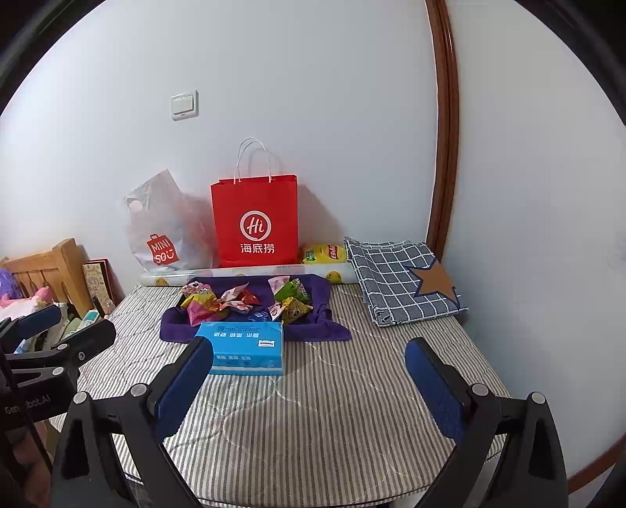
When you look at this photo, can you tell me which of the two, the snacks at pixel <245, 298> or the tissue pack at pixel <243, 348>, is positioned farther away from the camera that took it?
snacks

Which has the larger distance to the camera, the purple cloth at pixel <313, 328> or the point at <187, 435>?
purple cloth at pixel <313, 328>

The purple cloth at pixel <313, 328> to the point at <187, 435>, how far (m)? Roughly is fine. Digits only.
0.30

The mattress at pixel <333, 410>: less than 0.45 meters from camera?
yes

